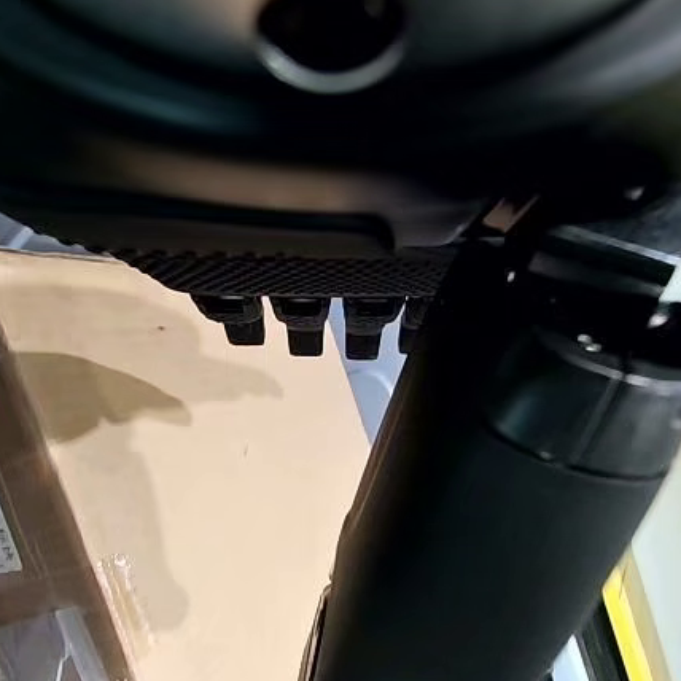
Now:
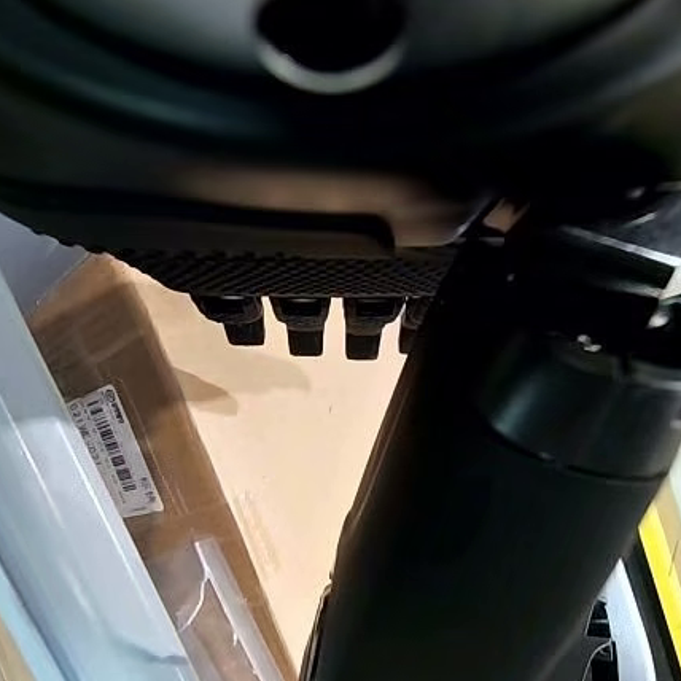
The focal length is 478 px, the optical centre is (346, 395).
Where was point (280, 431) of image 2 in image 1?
[170, 475]
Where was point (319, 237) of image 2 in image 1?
on the gripper
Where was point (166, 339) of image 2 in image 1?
[23, 367]
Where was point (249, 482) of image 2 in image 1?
[123, 539]
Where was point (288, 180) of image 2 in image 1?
on the gripper
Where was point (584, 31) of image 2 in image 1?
on the gripper
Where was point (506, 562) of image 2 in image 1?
on the gripper
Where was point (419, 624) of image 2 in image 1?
on the gripper
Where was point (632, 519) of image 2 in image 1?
on the gripper
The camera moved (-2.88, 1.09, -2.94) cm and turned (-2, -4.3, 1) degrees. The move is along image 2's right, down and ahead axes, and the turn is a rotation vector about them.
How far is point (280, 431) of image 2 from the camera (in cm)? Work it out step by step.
Same point in image 1: (170, 475)
Lens distortion: small
Corrected for the turn = (170, 475) rotated by (2, 4.3, -1) degrees = (212, 459)
Parallax in x = 212 - 280 = -68 px
Pixels from centre = 212 - 346 = -134 px
Depth = (focal length * move right - pixels from centre * move ahead) / parallax = (478 * (-2.88) - (-134) * (-2.94)) / (-68) = (-1376.64 - 393.96) / (-68) = -1770.6 / (-68) = 26.0 cm
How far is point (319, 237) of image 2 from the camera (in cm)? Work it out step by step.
Same point in image 1: it moves with the camera, so can't triangulate
Depth by eye ~ 5.7 cm
